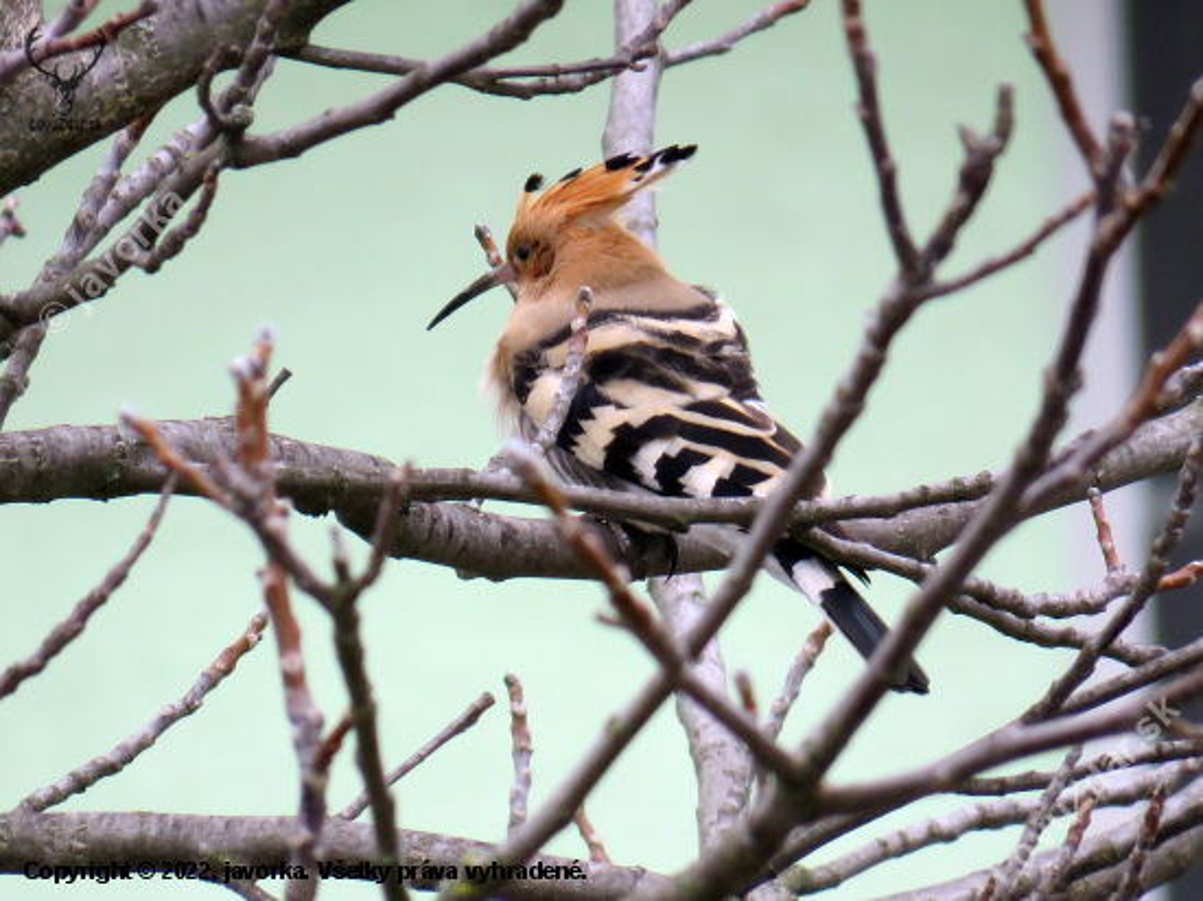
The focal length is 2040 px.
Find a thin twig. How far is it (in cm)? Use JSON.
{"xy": [152, 729], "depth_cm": 75.4}
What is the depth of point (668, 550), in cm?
97.5
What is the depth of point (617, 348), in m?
1.026
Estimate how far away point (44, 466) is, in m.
0.709
